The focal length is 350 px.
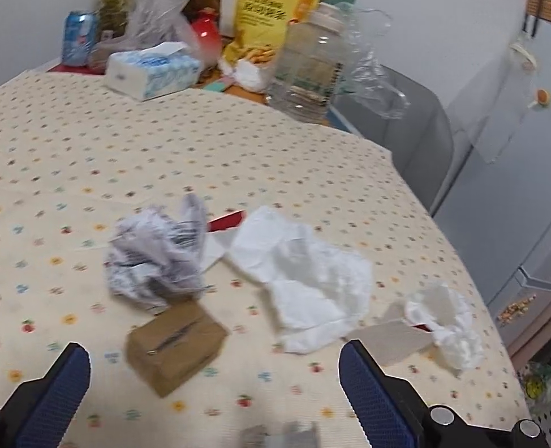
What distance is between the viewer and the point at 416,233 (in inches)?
16.86

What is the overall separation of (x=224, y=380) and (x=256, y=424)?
31mm

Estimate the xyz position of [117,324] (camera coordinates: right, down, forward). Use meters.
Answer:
(-0.091, 0.058, 0.181)

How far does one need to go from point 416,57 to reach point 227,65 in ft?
2.319

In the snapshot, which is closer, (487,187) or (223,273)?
(223,273)

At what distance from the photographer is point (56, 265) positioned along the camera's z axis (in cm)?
19.4

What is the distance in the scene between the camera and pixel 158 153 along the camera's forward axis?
1.169ft

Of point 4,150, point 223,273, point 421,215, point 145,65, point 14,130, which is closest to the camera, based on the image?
point 223,273

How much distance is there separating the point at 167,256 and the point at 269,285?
3.35 inches

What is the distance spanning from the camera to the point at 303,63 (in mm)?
573

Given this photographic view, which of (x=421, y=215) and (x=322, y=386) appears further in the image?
(x=421, y=215)

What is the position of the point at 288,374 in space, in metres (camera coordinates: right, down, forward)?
(0.011, 0.091, 0.199)

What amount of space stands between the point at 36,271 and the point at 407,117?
3.672 ft

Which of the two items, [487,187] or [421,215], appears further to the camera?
[487,187]

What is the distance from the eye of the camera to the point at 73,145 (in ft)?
1.030

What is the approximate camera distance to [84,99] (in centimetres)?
42.1

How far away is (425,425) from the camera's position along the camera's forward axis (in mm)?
68

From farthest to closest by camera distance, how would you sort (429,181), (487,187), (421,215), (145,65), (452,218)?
(452,218), (487,187), (429,181), (421,215), (145,65)

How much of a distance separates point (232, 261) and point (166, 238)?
0.252 feet

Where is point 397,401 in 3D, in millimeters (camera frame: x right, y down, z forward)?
(33, 44, 78)

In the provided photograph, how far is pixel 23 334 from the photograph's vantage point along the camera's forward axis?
148mm

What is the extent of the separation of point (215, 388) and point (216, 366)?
0.014 metres

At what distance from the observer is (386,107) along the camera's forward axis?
724mm
